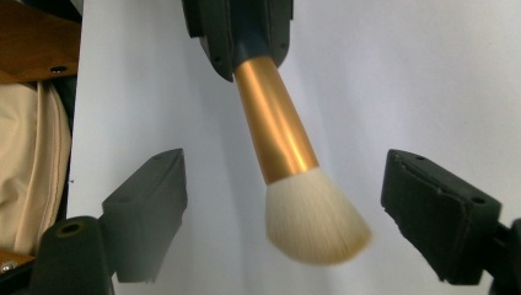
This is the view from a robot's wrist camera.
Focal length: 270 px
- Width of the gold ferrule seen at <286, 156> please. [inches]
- 0.7 in
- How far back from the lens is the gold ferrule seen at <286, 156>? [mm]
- 96 mm
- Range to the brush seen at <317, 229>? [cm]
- 8.9 cm
